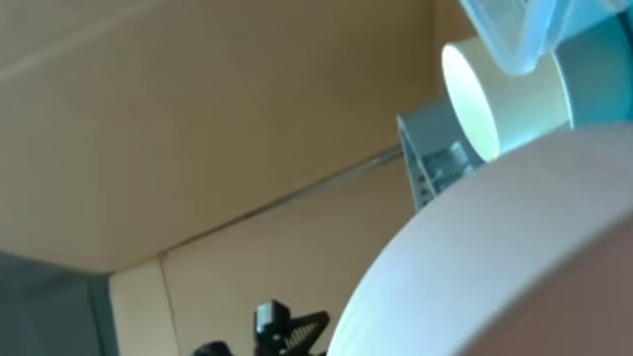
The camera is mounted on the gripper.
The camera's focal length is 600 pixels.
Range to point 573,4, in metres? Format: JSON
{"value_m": 0.184}

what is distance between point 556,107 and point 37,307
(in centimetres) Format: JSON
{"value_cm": 266.6}

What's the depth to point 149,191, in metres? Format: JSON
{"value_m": 0.878}

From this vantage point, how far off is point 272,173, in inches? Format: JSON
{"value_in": 39.0}

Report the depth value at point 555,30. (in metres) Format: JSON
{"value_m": 0.191}

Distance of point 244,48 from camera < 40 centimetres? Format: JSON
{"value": false}

